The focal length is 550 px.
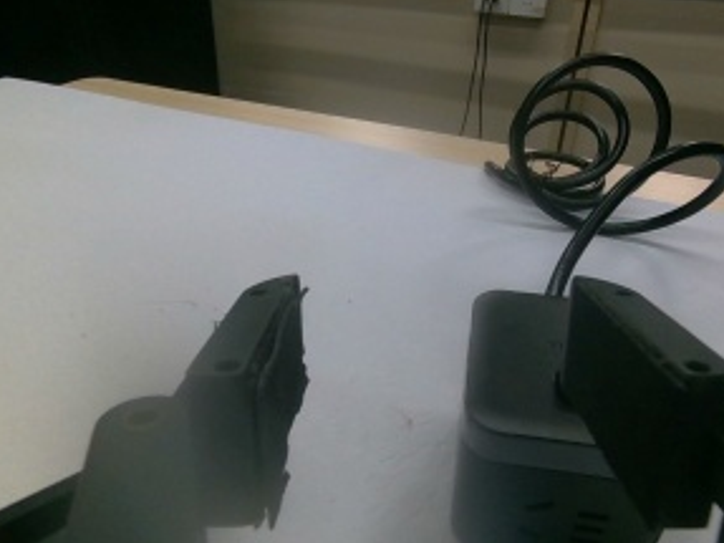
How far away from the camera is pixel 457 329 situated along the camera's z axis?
24.8 centimetres

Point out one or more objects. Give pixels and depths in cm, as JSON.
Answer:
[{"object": "black power adapter", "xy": [538, 445], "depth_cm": 13.1}]

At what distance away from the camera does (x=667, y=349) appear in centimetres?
7.3

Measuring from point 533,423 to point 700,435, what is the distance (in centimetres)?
6.6

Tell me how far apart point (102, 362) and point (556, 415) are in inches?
7.44

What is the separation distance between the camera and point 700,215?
33.1 centimetres

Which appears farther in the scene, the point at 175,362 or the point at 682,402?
the point at 175,362

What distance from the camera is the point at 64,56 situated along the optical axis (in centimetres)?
102.2

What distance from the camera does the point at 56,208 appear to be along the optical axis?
1.149 ft

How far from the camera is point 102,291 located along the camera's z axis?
27.8cm

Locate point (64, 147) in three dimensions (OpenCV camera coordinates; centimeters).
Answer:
(-22.9, -9.5, 43.2)

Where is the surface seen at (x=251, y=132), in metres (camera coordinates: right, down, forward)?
(-0.089, -0.112, 0.451)

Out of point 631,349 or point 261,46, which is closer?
point 631,349

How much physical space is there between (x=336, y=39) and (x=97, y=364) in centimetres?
143.8

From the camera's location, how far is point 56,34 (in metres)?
1.00

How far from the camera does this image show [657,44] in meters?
1.22

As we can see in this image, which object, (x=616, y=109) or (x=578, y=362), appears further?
(x=616, y=109)

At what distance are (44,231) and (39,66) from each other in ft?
2.74
